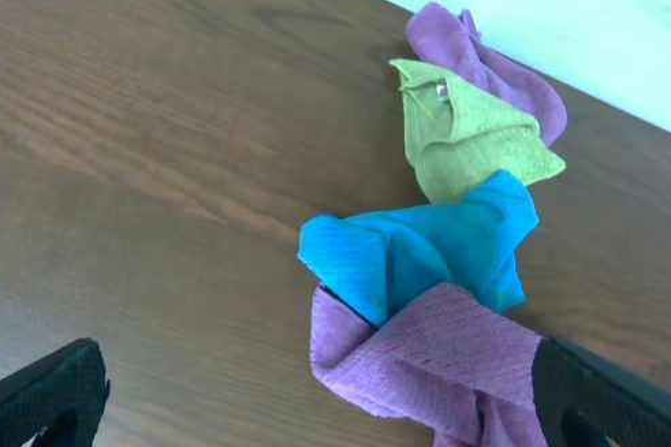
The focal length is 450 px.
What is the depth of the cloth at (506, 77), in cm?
51.1
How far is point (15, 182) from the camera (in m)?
0.356
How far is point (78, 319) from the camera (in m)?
0.335
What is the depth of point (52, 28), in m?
0.413
